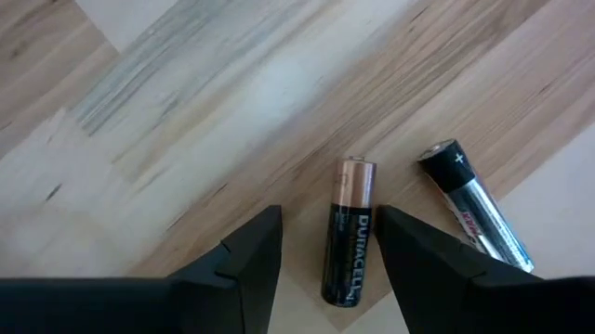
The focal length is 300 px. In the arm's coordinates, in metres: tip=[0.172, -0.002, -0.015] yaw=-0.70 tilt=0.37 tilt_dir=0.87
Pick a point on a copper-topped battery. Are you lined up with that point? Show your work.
Copper-topped battery: pixel (350, 233)
Spot straight below the gripper: (328, 222)
Gap right in the image ≈ 0.006 m
Gap up in the image ≈ -0.001 m
Image right, in the arm's axes = (cos(yaw), sin(yaw)) = (cos(-0.70), sin(-0.70)) = (0.765, -0.644)
Image up, in the arm's axes = (-sin(yaw), cos(yaw)) = (0.644, 0.765)
Move = gap right × image right + gap up × image up = 0.006 × (0.765, -0.644) + (-0.001) × (0.644, 0.765) = (0.004, -0.005) m
Goal = tip + move = (0.172, -0.002) + (0.004, -0.005) = (0.176, -0.007) m
Length of the move = √(0.004² + (-0.005)²) = 0.006 m
Lined up (within 0.02 m)? 0.006 < 0.02, so yes
